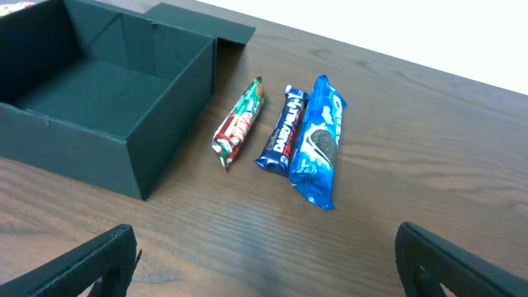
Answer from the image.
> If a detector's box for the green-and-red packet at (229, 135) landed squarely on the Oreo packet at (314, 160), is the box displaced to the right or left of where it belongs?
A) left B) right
B) right
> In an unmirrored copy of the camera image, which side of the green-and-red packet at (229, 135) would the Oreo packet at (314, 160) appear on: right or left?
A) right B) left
A) right
